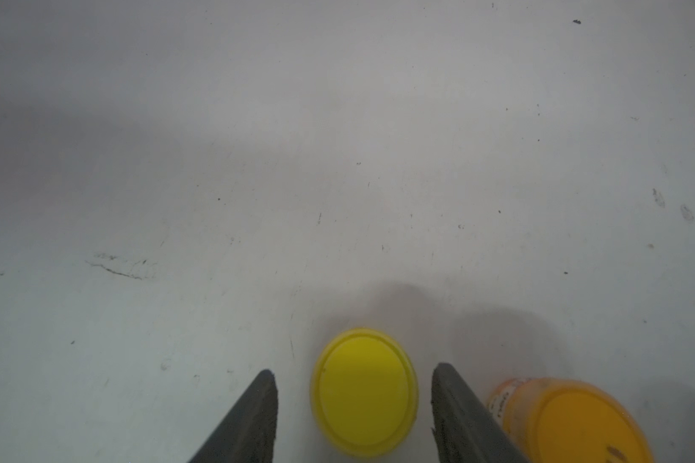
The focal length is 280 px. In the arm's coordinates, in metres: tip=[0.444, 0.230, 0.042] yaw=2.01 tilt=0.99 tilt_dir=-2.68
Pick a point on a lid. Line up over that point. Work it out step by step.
Lid: at (364, 389)
Where the gripper would land: (350, 383)
Gap right in the picture ~ 0.005 m
Gap up in the picture ~ -0.001 m
Picture right, in the arm's axes = (cos(yaw), sin(yaw)) = (cos(2.01), sin(2.01)) = (-0.425, 0.905)
Picture up, in the arm's axes = (-sin(yaw), cos(yaw)) = (-0.905, -0.425)
Move = gap right * picture right + gap up * picture up = 0.005 * (-0.425, 0.905) + (-0.001) * (-0.905, -0.425) = (-0.001, 0.005) m
Target = tip + move = (0.444, 0.230) + (-0.001, 0.005) = (0.443, 0.235) m
Length of the move = sqrt((-0.001)**2 + 0.005**2) = 0.005 m
Lined up before the move (within 0.02 m)? 0.005 < 0.02, so yes
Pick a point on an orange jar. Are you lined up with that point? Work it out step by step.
Orange jar: at (570, 421)
Where the gripper would land: (350, 383)
Gap right in the picture ~ 0.067 m
Gap up in the picture ~ -0.010 m
Picture right, in the arm's axes = (cos(yaw), sin(yaw)) = (cos(2.01), sin(2.01)) = (-0.425, 0.905)
Picture up, in the arm's axes = (-sin(yaw), cos(yaw)) = (-0.905, -0.425)
Move = gap right * picture right + gap up * picture up = 0.067 * (-0.425, 0.905) + (-0.010) * (-0.905, -0.425) = (-0.019, 0.065) m
Target = tip + move = (0.444, 0.230) + (-0.019, 0.065) = (0.425, 0.295) m
Length of the move = sqrt((-0.019)**2 + 0.065**2) = 0.068 m
Lined up (within 0.02 m)? 0.068 >= 0.02, so no
